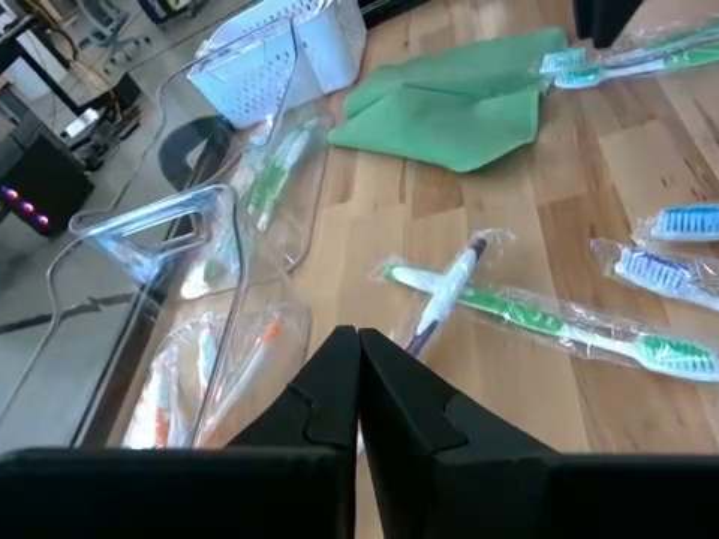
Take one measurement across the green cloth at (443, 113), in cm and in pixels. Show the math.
Actual span ≈ 18.0 cm
Edge pixels: (333, 143), (542, 87)
Apparent span = √((542 - 333)² + (143 - 87)²) = 216 px
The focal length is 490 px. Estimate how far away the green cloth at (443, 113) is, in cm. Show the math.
Depth = focal length × actual span / apparent span = 490 × 18.0 / 216 = 40.8 cm
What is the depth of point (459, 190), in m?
0.345
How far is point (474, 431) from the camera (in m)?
0.062
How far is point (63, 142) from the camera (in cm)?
342.8
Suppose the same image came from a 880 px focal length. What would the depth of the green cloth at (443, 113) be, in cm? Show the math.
Depth = focal length × actual span / apparent span = 880 × 18.0 / 216 = 73.3 cm
